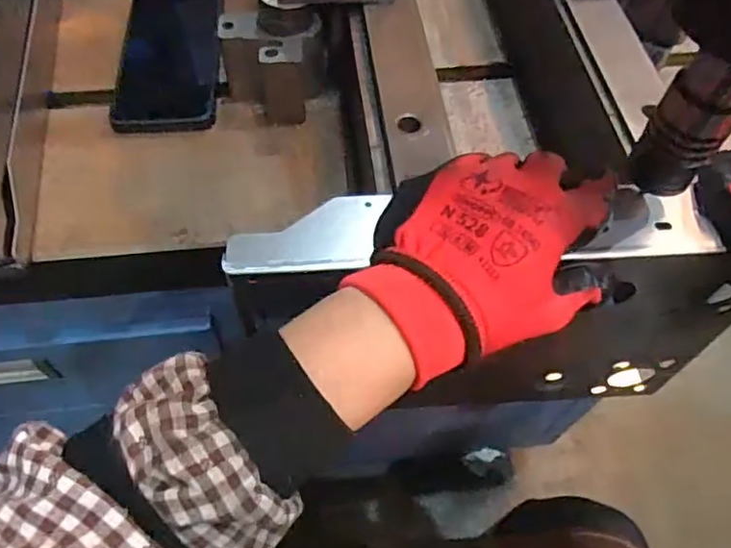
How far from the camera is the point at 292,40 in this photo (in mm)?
415

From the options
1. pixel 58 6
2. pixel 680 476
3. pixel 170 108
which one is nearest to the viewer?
pixel 170 108

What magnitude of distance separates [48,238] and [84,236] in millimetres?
23

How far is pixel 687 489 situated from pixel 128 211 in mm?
992

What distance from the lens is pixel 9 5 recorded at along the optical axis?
0.418 meters

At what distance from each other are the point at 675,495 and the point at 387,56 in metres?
0.947

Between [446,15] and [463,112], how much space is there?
12.3cm

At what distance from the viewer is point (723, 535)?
0.967 m

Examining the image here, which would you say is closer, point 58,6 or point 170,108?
point 170,108

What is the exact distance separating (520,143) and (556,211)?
0.715 ft

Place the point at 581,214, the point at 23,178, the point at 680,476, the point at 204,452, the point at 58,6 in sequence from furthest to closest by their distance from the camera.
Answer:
the point at 680,476
the point at 58,6
the point at 23,178
the point at 581,214
the point at 204,452

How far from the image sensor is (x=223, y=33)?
422 mm

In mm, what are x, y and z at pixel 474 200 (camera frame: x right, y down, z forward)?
(49, -33, 265)

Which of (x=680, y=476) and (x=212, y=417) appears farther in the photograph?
(x=680, y=476)

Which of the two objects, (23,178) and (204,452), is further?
(23,178)

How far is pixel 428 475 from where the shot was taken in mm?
1064

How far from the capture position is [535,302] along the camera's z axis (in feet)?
0.867

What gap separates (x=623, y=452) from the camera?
1.056 metres

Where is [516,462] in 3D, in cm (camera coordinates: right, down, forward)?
(27.4, 34.4, 110.4)

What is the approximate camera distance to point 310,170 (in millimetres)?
435

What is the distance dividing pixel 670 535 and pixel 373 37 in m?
0.985

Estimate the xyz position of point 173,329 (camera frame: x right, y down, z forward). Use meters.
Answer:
(-0.164, 0.047, 0.505)

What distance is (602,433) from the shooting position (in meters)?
1.075
